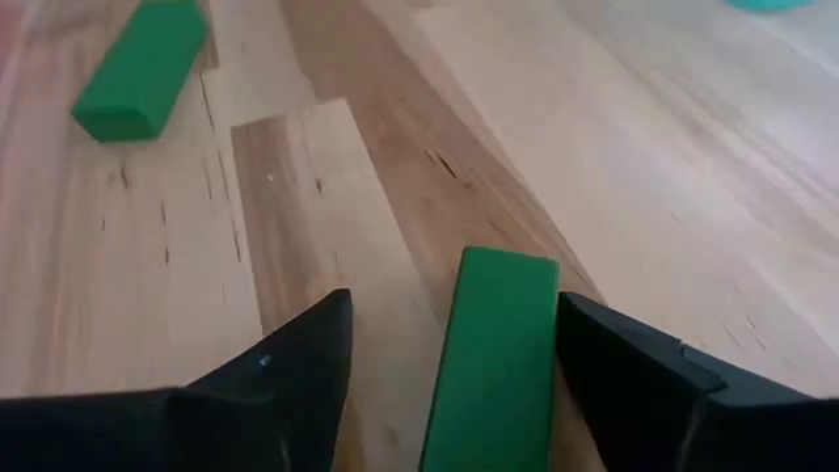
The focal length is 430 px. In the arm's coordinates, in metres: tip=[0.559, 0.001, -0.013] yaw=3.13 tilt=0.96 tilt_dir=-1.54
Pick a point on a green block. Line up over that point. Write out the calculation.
Green block: at (488, 434)
Where the gripper would land: (469, 309)
Offset right in the picture ≈ 0.002 m
Offset up in the picture ≈ -0.032 m
Picture right, in the arm's axes = (cos(yaw), sin(yaw)) = (cos(3.13), sin(3.13)) = (-1.000, 0.012)
Picture up, in the arm's axes = (-sin(yaw), cos(yaw)) = (-0.012, -1.000)
Move = offset right × picture right + offset up × picture up = 0.002 × (-1.000, 0.012) + (-0.032) × (-0.012, -1.000) = (-0.002, 0.032) m
Target = tip + move = (0.559, 0.001) + (-0.002, 0.032) = (0.557, 0.033) m
Distance to move = √((-0.002)² + 0.032²) = 0.032 m
Already lined up (within 0.02 m)? 0.032 ≥ 0.02, so no
